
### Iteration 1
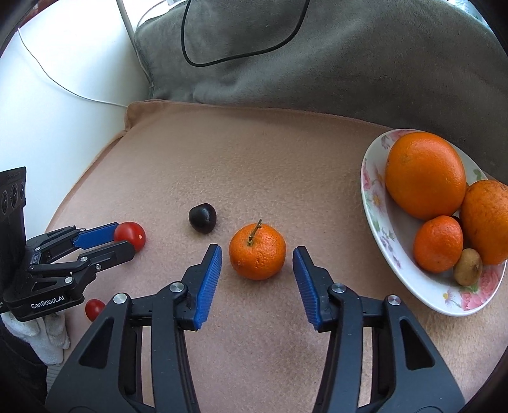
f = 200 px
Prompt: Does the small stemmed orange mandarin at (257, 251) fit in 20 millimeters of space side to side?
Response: no

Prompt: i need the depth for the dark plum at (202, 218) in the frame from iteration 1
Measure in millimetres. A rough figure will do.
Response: 151 millimeters


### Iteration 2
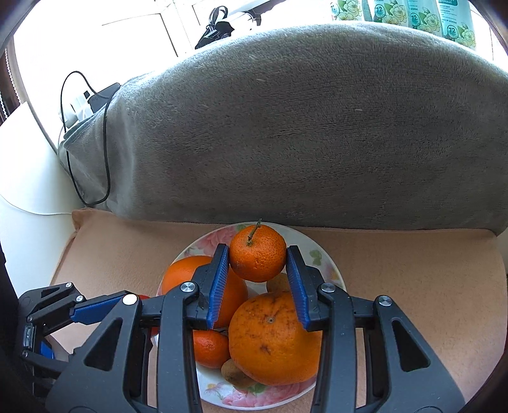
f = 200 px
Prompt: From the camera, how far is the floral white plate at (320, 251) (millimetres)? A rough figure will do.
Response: 155 millimeters

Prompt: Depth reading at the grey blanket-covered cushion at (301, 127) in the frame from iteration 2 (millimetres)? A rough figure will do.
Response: 108 millimeters

